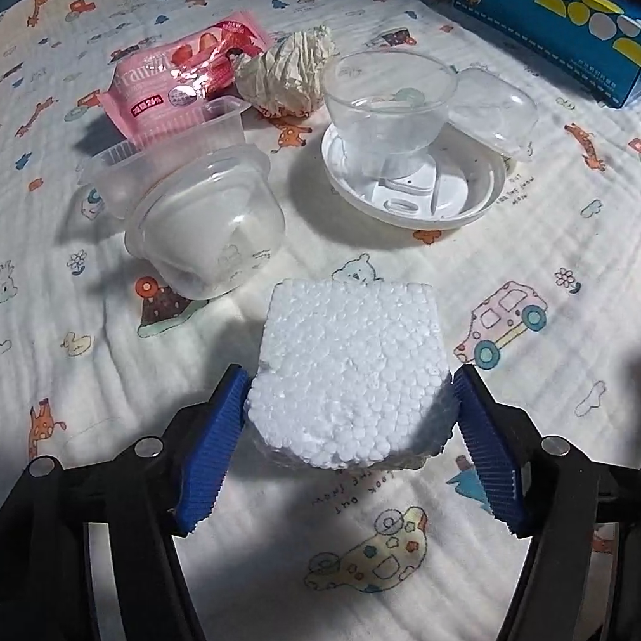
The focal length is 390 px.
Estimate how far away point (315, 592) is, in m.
0.103
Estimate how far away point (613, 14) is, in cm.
21.1
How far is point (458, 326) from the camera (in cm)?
16.0
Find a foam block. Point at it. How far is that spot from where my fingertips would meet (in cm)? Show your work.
Where the fingertips would meet: pixel (348, 374), depth ~ 13.1 cm
Foam block: pixel (350, 368), depth ~ 11.4 cm
Forward = object depth - fingertip depth = 11.4 - 13.1 = -1.7 cm
Right of the fingertips ~ 0.1 cm
Down from the fingertips ~ -0.6 cm
Straight-line distance = sqrt(forward**2 + right**2 + down**2) = sqrt((-1.7)**2 + 0.1**2 + (-0.6)**2) = 1.8 cm
